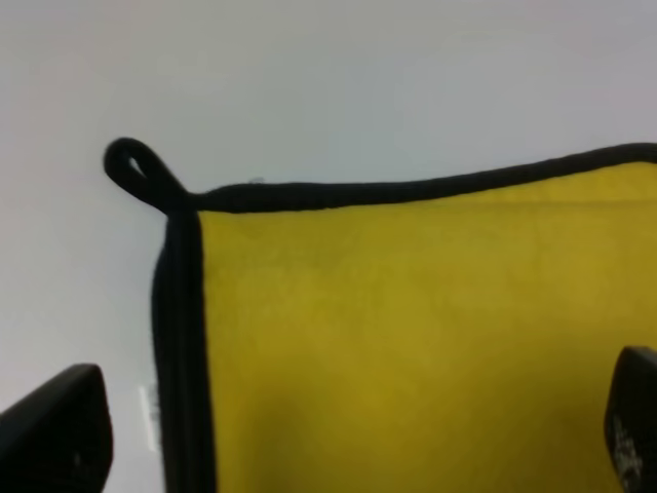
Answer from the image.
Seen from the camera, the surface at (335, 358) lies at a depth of 9.7 in.
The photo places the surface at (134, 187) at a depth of 10.8 in.
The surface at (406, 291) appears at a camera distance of 10.4 in.
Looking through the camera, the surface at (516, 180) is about 11.8 in away.
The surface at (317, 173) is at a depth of 11.5 in.
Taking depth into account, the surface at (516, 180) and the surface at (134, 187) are 7.0 in apart.
